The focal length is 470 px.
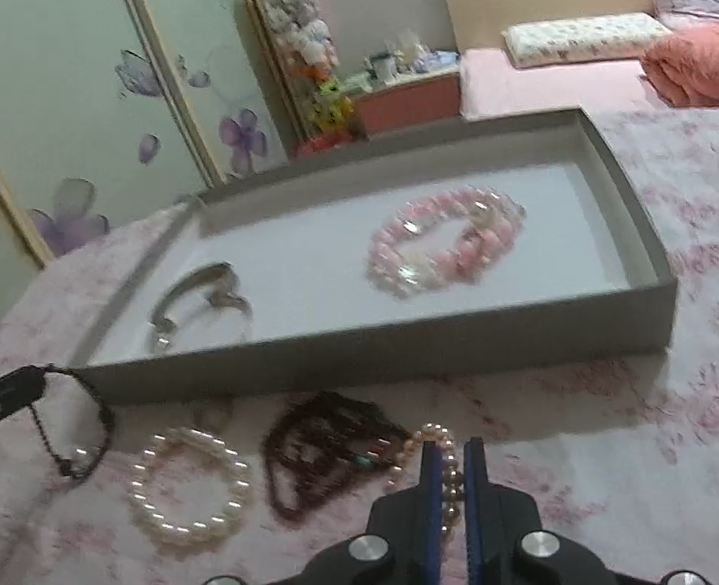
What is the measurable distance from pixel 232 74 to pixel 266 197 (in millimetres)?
1776

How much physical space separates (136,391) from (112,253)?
0.328m

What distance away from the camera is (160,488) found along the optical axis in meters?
0.201

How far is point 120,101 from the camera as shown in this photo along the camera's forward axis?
127.3 cm

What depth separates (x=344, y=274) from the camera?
279mm

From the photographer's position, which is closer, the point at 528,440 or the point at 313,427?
the point at 528,440

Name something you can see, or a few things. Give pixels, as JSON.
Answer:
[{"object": "flowered wardrobe", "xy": [32, 108]}, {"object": "pink pearl strand", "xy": [447, 476]}]

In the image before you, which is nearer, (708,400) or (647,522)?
(647,522)

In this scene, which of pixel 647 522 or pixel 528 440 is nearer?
pixel 647 522

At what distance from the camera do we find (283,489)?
17.6cm

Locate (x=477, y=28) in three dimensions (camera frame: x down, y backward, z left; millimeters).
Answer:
(-1220, -1868, -473)

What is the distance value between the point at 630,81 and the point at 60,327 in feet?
5.200

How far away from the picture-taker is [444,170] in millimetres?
335

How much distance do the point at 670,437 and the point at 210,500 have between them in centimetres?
18.6

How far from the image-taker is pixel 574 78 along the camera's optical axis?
1.353 m

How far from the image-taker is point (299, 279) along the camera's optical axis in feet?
0.963

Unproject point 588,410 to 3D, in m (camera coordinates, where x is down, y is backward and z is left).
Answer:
(0.043, -0.154, -0.083)

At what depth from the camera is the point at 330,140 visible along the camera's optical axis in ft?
6.974
